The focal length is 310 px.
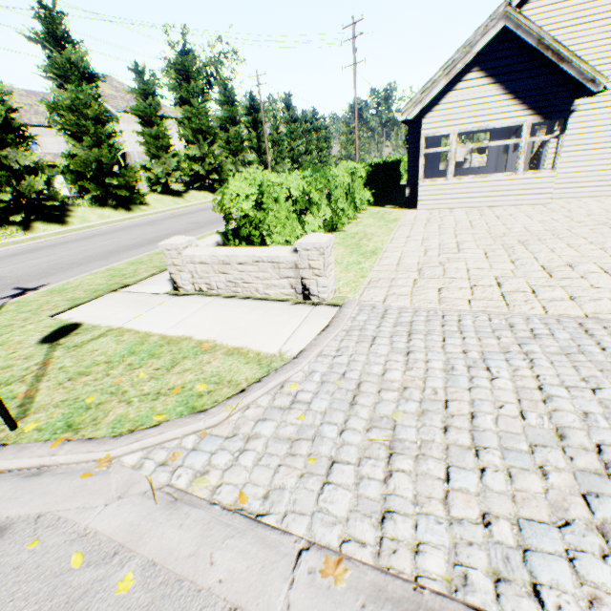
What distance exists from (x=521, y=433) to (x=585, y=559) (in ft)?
2.45

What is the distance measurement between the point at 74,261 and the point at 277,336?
8928mm

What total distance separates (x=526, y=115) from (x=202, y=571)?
1301 centimetres

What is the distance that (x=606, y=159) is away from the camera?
32.9 ft

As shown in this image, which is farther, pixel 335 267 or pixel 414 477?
pixel 335 267

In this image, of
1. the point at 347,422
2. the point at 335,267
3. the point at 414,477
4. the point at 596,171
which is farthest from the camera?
the point at 596,171

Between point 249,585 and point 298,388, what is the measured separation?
1459mm

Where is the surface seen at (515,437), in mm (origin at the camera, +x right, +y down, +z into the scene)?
(1446, 912, 2107)

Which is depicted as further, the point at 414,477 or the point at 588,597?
the point at 414,477

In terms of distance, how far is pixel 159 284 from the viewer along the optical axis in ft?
19.5

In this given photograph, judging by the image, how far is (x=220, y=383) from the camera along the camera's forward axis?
2914 millimetres

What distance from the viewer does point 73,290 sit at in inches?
242

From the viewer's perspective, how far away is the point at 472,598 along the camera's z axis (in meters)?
1.40

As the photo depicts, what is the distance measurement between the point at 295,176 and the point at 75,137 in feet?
70.6

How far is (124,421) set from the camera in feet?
8.42

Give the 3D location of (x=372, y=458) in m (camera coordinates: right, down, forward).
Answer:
(0.46, 1.05, 2.09)

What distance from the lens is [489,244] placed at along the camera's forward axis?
21.6 ft

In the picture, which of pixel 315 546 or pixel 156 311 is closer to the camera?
pixel 315 546

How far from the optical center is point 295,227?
6.12 meters

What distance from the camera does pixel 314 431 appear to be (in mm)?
2355

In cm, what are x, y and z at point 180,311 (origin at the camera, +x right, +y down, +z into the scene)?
(-188, 9, 461)

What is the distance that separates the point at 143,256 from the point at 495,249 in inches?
341

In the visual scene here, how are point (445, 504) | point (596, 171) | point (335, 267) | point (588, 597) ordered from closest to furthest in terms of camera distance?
point (588, 597) → point (445, 504) → point (335, 267) → point (596, 171)
